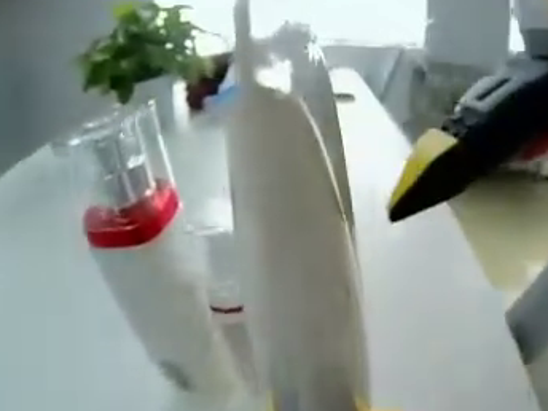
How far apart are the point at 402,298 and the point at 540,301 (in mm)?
112

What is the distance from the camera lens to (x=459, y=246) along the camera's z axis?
0.286 meters

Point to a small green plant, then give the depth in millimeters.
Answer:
(145, 46), 728 millimeters

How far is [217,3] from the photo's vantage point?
1950mm

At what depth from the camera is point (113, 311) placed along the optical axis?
0.259m

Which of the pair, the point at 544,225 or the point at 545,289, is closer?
the point at 545,289

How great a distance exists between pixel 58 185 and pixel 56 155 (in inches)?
13.22

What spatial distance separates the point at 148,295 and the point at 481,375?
0.202m

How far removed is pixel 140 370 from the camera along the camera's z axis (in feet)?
0.666

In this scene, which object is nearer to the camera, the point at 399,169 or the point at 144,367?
the point at 144,367

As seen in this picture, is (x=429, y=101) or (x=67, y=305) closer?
(x=67, y=305)

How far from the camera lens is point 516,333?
19.4 cm

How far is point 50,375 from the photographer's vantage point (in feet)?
0.657

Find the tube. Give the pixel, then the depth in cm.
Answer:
(295, 297), 6.3 cm

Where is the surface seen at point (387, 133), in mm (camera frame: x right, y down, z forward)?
(205, -140, 591)

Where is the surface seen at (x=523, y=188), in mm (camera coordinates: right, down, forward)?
(1777, -212, 1969)

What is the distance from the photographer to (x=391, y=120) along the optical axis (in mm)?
675

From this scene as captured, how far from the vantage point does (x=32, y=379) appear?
19.6 cm

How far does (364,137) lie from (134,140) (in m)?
0.503
